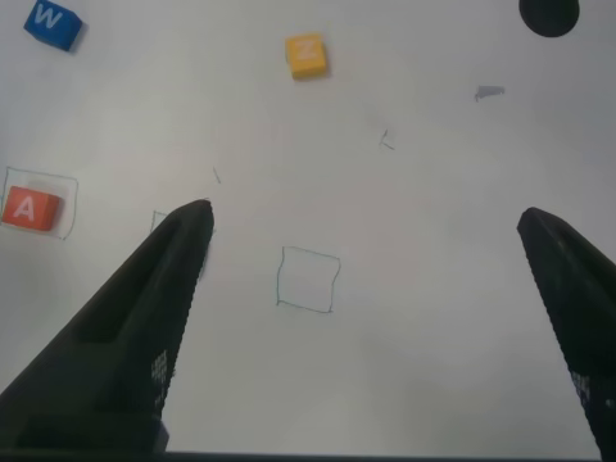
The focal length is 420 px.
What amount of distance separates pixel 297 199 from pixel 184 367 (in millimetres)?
166

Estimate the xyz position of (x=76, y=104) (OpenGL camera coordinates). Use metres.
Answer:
(-0.192, 0.105, -0.357)

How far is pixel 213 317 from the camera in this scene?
1.140 feet

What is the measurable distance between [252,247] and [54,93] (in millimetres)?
208

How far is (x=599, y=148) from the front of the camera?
36.6 cm

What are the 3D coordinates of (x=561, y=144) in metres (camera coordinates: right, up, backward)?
(0.232, 0.079, -0.366)

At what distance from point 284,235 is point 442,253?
13.7 centimetres

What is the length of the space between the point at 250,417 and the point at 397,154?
253mm

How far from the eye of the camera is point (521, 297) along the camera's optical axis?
1.164 ft

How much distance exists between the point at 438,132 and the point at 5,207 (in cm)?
35.8

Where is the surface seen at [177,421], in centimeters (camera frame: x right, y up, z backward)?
(-10.5, -15.4, -34.0)

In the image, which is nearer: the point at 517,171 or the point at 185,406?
the point at 185,406

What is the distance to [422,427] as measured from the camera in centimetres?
34.4

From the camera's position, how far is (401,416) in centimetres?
34.4

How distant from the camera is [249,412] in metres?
0.342

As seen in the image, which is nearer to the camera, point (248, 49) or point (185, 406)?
point (185, 406)

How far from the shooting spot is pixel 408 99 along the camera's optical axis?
36.5 centimetres

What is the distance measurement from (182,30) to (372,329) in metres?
0.303

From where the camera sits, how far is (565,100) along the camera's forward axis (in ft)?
1.210

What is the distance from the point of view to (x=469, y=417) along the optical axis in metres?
0.345
